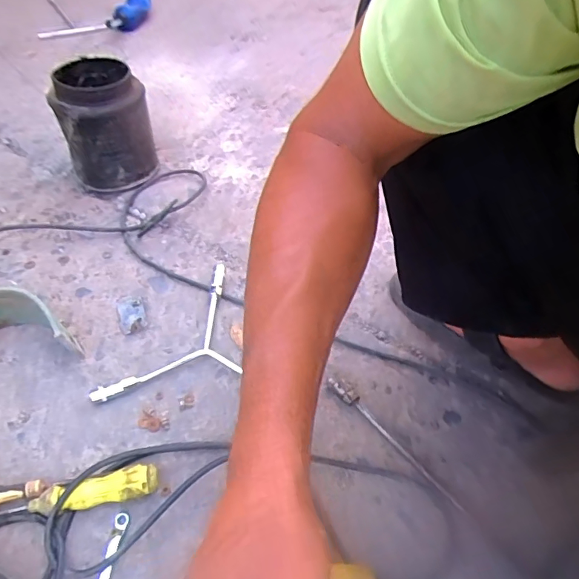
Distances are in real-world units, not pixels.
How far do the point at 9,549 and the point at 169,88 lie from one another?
34.17 inches

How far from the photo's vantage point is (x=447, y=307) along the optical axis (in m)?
0.527

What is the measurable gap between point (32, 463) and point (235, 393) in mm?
223

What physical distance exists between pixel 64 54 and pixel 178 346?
0.949 metres

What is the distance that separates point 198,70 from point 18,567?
104.2 cm

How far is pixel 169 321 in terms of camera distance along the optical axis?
0.611 m

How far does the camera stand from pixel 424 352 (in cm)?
60.7

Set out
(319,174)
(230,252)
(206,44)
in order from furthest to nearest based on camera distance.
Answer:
(206,44) > (230,252) > (319,174)

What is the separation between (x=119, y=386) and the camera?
0.526 m

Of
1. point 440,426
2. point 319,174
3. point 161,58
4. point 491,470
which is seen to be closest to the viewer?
point 319,174

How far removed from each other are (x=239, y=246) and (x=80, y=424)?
335 mm

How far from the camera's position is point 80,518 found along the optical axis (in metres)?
0.441

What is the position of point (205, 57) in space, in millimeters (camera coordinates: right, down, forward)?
(-214, -587, 1163)

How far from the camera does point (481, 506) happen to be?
0.458 metres

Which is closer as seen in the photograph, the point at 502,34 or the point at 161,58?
the point at 502,34

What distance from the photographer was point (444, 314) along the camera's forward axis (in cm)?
52.8

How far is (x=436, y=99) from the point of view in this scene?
251 mm

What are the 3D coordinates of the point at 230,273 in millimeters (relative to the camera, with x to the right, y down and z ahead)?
(-87, -24, 673)

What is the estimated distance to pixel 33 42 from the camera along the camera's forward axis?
3.788 feet

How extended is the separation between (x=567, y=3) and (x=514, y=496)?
17.15 inches

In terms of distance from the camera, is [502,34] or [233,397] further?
[233,397]

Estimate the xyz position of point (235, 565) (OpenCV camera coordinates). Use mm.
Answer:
(-23, 120, 199)

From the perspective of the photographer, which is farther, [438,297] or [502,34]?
[438,297]
